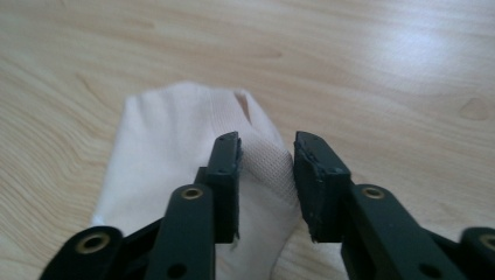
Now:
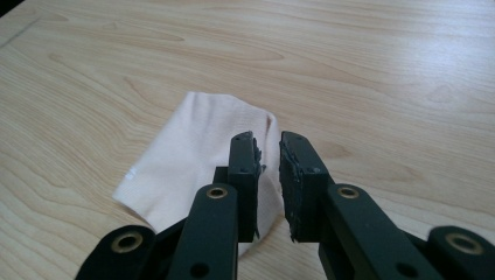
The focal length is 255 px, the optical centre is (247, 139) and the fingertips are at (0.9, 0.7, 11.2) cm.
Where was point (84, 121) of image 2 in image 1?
[21, 134]
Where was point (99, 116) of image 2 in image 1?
[42, 126]
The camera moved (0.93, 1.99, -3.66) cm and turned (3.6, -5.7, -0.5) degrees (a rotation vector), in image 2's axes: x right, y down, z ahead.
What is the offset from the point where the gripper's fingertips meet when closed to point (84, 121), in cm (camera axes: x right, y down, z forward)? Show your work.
Same point in image 1: (21, 134)
Lens distortion: small
Corrected for the turn = (21, 134) rotated by (-3.6, 5.7, 0.5) degrees = (63, 148)
Disparity in y = 148 - 121 = 27 px
Pixels from centre = 148 - 139 = 9 px
Depth = (focal length · move down - pixels from centre · move ahead) / disparity = (255 · 1.99 - 9 · (-3.66)) / 27 = (507.45 - (-32.94)) / 27 = 540.39 / 27 = 20.0 cm
Right of the camera = (x - centre x) · depth / focal length = (84 - 247) · 20.0 / 255 = -12.8 cm
Down from the camera = (y - centre y) · depth / focal length = (121 - 139) · 20.0 / 255 = -1.4 cm
From the fingertips = (right, down, depth) - fingertips = (-12.8, -1.4, 20.0) - (0.9, 0.7, 11.2) = (-13.7, -2.1, 8.8) cm
Would the fingertips close on that exact spot? no
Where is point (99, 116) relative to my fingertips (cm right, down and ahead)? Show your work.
Same point in image 1: (42, 126)
Lens distortion: small
Corrected for the turn = (42, 126) rotated by (-3.6, 5.7, 0.5) degrees = (81, 141)
Disparity in y = 141 - 116 = 25 px
Pixels from centre = 141 - 139 = 2 px
Depth = (focal length · move down - pixels from centre · move ahead) / disparity = (255 · 1.99 - 2 · (-3.66)) / 25 = (507.45 - (-7.32)) / 25 = 514.77 / 25 = 20.6 cm
Right of the camera = (x - centre x) · depth / focal length = (99 - 247) · 20.6 / 255 = -12.0 cm
Down from the camera = (y - centre y) · depth / focal length = (116 - 139) · 20.6 / 255 = -1.9 cm
From the fingertips = (right, down, depth) - fingertips = (-12.0, -1.9, 20.6) - (0.9, 0.7, 11.2) = (-12.9, -2.6, 9.4) cm
Would the fingertips close on that exact spot? no
